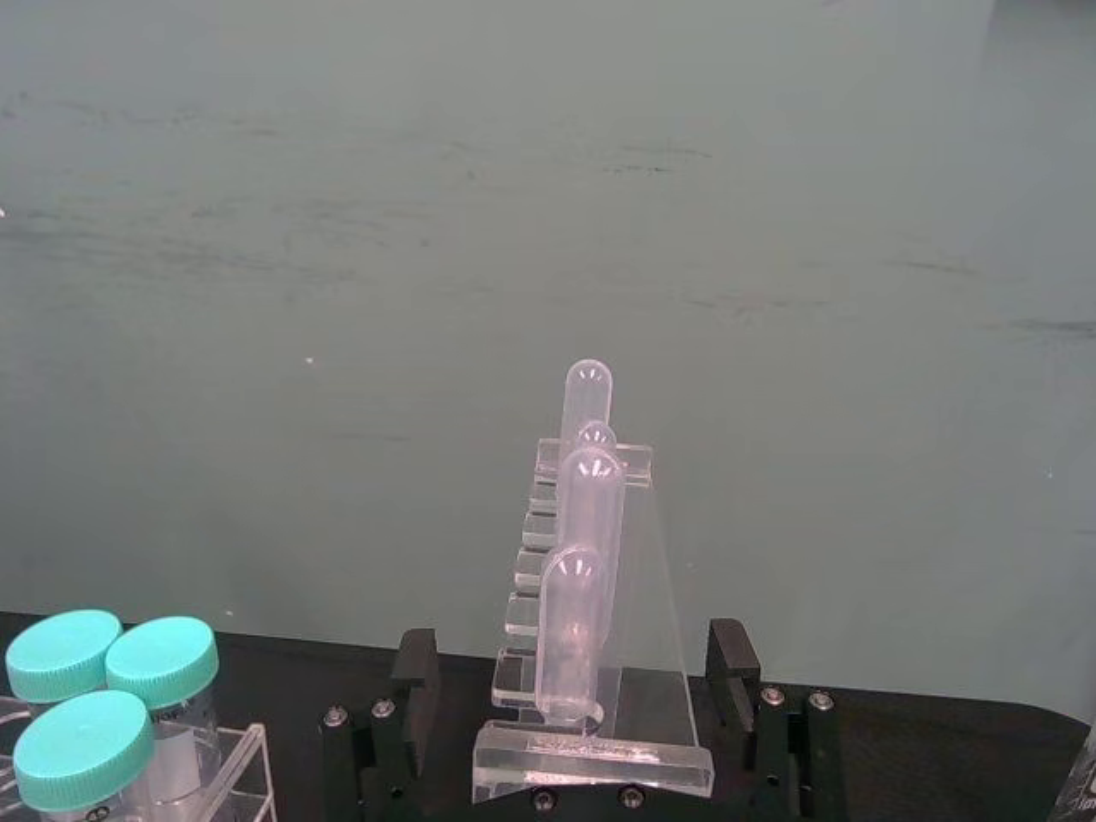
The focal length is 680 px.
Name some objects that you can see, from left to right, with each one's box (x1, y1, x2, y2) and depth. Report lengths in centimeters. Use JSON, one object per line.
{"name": "clear plastic bottle holder", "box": [0, 697, 277, 822], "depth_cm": 29.3}
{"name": "teal-capped plastic bottle", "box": [5, 610, 122, 716], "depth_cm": 22.8}
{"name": "teal-capped plastic bottle", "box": [14, 690, 154, 822], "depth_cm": 19.4}
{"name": "teal-capped plastic bottle", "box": [106, 616, 221, 820], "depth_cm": 22.8}

